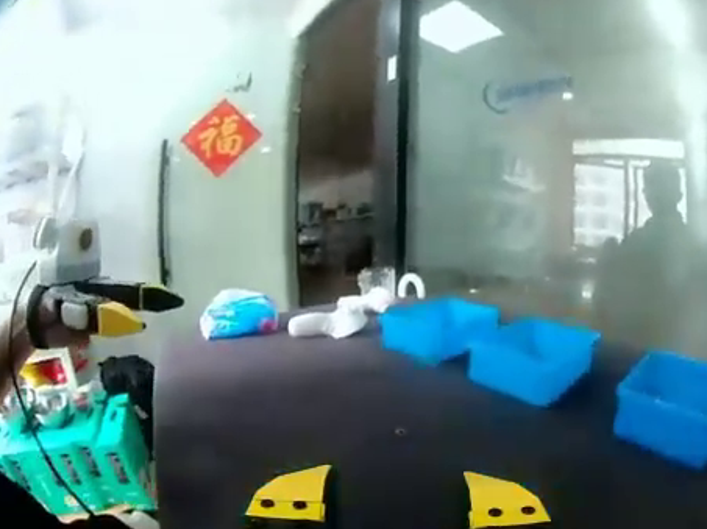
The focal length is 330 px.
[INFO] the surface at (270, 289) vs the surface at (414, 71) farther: the surface at (270, 289)
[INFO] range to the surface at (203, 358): 463 millimeters
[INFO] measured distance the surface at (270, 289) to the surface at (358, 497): 1659 millimeters
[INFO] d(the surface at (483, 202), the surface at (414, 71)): 512 millimeters
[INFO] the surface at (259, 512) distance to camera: 66 millimeters
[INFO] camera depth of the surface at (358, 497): 186 millimeters
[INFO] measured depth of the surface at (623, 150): 439 millimeters
